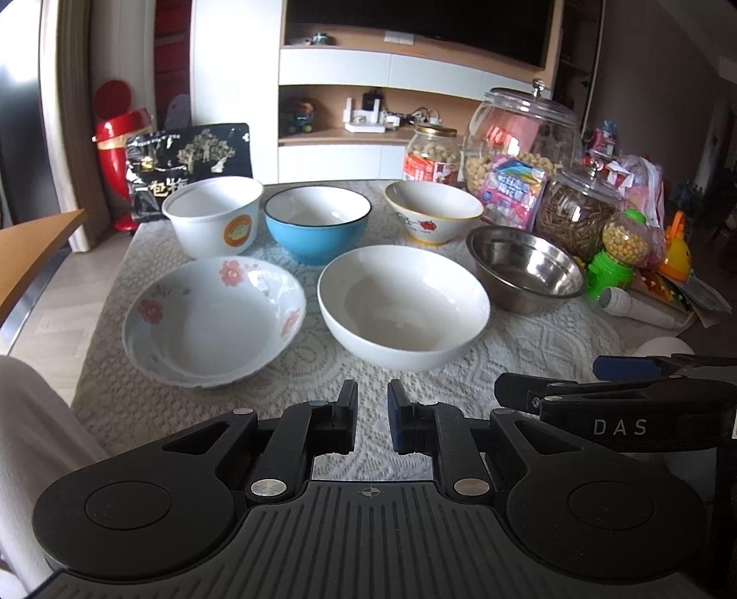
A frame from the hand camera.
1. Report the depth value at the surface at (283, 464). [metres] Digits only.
0.067
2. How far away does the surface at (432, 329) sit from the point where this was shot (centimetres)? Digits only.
35.0
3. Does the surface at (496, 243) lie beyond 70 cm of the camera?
no
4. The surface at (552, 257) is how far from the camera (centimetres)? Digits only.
44.7
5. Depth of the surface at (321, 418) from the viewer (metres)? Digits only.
0.100
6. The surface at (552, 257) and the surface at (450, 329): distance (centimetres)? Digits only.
23.2
